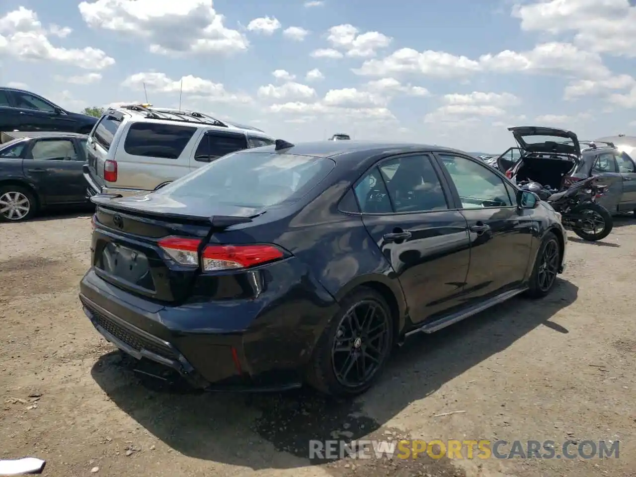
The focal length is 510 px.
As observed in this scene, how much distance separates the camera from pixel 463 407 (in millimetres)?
3283

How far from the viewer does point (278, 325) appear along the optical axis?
2.77 meters

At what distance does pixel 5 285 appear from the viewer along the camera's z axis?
5.27 metres

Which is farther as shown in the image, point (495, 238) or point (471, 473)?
point (495, 238)

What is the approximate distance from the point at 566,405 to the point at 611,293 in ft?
10.1

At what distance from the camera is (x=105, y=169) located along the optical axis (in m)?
7.75

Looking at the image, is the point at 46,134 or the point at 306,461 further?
the point at 46,134

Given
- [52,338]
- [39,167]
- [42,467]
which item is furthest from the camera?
[39,167]

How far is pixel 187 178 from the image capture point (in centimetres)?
395

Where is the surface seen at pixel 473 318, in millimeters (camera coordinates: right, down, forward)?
(1482, 764, 4895)

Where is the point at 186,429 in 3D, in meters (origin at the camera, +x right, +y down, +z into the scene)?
(-0.75, 1.09, 2.94)

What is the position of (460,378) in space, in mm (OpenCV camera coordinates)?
(1015, 1000, 3666)

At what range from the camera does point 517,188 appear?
16.6 feet

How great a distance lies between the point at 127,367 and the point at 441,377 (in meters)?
2.23

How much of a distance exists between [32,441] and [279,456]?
4.39 feet

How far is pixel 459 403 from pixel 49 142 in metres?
9.08

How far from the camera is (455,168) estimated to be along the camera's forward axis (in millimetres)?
4363

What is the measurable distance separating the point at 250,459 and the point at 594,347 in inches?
123

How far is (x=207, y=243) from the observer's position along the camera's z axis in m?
2.74

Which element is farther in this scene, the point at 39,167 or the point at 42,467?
the point at 39,167

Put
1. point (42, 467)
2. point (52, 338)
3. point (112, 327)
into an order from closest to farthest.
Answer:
1. point (42, 467)
2. point (112, 327)
3. point (52, 338)

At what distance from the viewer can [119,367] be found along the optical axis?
3.62 meters

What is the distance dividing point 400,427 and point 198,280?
146 centimetres
